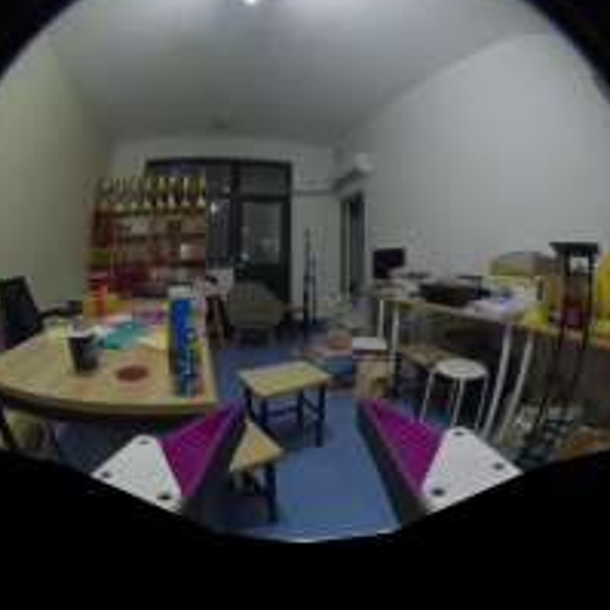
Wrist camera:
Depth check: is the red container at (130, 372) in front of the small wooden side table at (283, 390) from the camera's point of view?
Yep
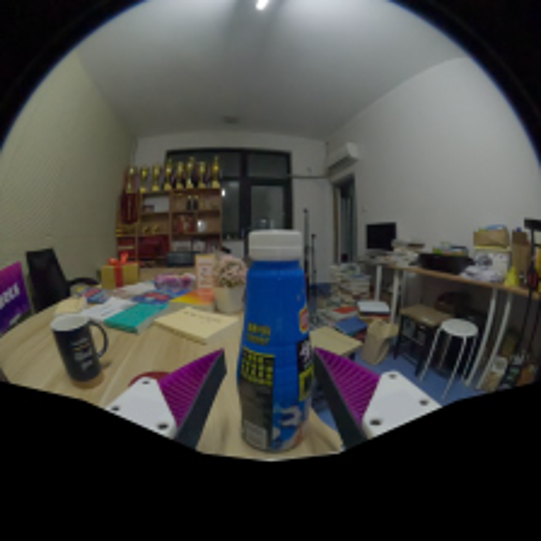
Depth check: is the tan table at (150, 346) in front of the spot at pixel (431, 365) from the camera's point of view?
Yep
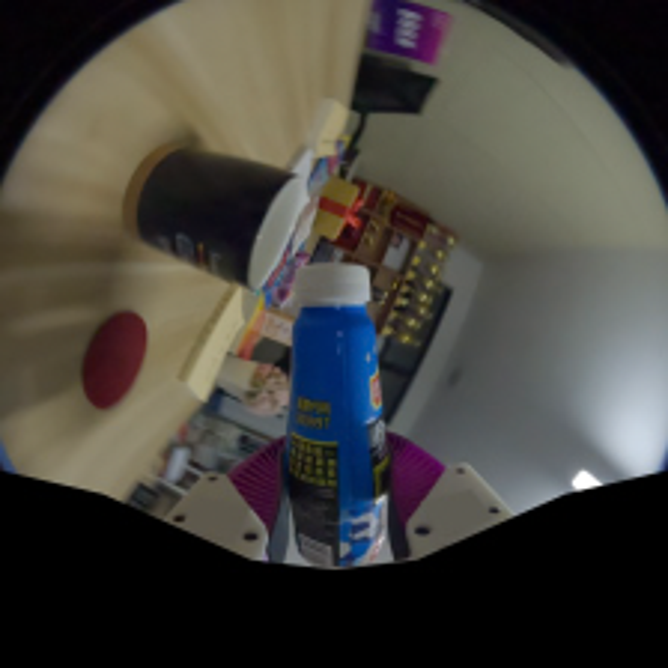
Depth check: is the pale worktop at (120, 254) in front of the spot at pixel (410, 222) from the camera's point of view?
Yep
